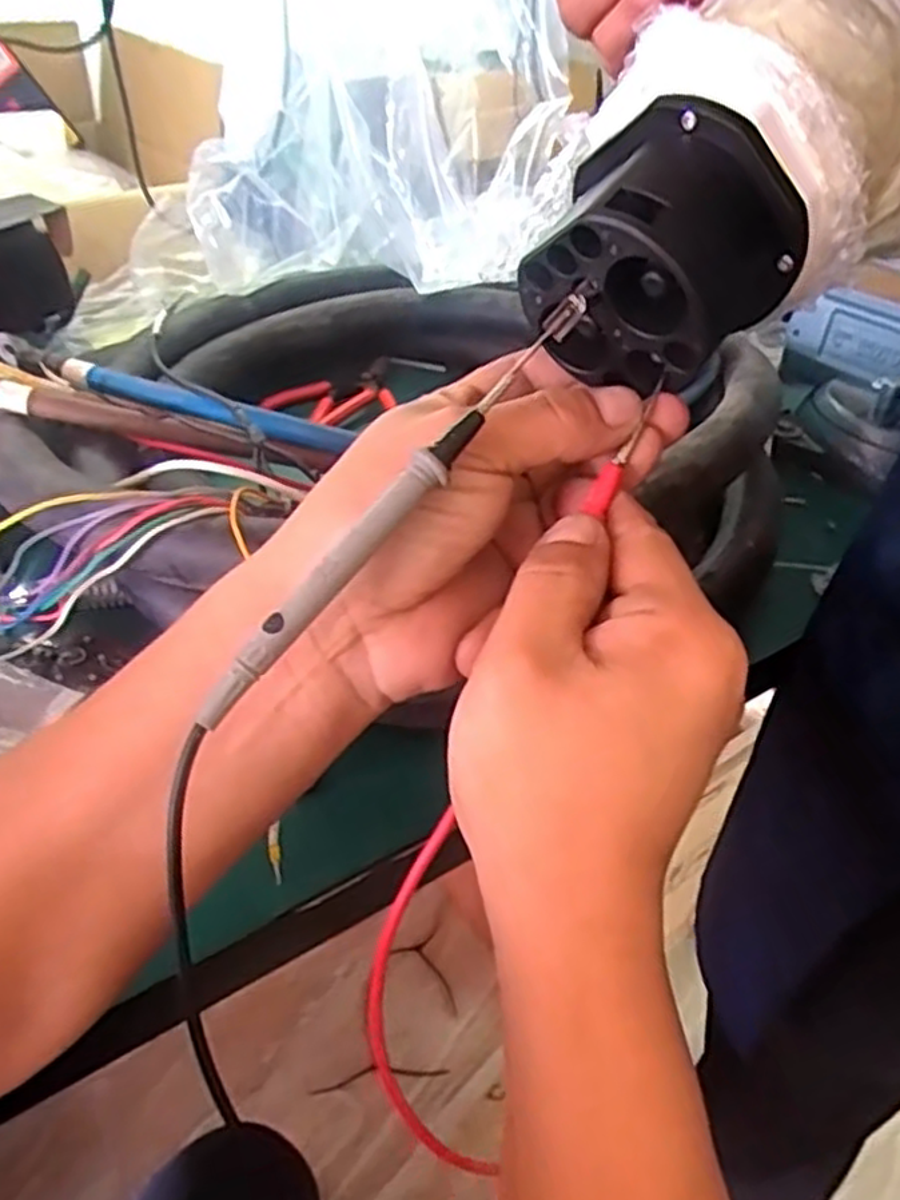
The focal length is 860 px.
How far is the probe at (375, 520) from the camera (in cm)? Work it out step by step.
Edges: (586, 297), (196, 721)
True size ≈ 14.9 cm
Size in the image = √((586 − 196)² + (721 − 297)²) = 576 px
Depth = focal length × true size ÷ size in the image = 860 × 14.9 ÷ 576 = 22.2 cm
